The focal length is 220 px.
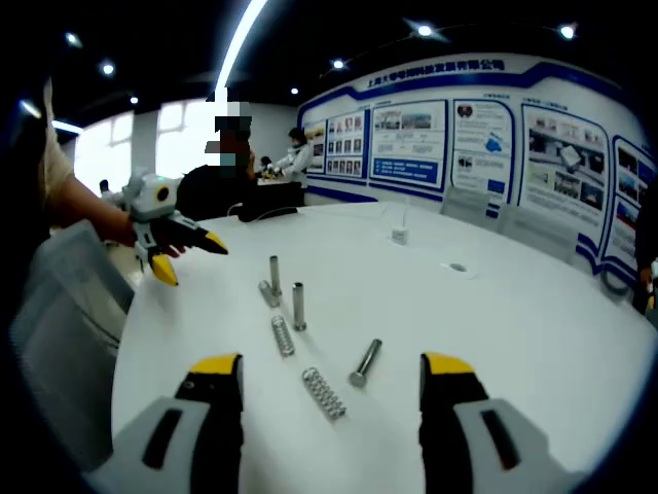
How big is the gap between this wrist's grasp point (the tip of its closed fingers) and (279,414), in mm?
84

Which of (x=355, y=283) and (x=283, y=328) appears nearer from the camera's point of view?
(x=283, y=328)

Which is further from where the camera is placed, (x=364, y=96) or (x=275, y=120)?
(x=275, y=120)

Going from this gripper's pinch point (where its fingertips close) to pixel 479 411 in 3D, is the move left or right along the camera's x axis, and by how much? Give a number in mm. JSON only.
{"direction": "right", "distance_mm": 42}

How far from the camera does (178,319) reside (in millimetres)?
223

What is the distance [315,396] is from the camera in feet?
0.51

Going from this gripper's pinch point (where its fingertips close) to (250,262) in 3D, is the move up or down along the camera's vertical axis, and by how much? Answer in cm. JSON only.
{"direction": "up", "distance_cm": 4.5}

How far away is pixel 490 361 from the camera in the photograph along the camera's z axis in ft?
0.58

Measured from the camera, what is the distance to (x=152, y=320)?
0.21 metres

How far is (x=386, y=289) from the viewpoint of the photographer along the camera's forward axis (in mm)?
327

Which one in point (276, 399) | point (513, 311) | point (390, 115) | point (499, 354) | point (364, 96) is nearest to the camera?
point (276, 399)

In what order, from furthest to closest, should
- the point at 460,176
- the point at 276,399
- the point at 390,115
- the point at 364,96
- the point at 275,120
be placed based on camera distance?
the point at 275,120
the point at 364,96
the point at 390,115
the point at 460,176
the point at 276,399

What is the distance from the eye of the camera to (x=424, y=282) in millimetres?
351

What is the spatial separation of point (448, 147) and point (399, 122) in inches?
30.71

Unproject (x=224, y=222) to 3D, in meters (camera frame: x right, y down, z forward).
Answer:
(-0.366, -0.107, 0.665)

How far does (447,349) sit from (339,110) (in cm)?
391.2

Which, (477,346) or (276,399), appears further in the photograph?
(477,346)

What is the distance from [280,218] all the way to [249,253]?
309mm

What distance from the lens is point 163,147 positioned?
2.89 metres

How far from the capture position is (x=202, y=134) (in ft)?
10.68

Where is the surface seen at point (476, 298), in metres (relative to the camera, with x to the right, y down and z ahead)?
(0.241, 0.074, 0.299)

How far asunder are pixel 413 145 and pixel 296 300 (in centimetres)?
257.8

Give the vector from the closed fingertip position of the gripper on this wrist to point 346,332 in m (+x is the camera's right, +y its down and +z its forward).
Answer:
(0.013, 0.028, 0.111)

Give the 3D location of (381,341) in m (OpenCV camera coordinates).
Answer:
(0.052, 0.092, 0.213)

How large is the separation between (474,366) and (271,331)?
0.767ft

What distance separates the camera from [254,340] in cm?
21.5

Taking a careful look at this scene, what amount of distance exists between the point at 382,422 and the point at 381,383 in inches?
1.67
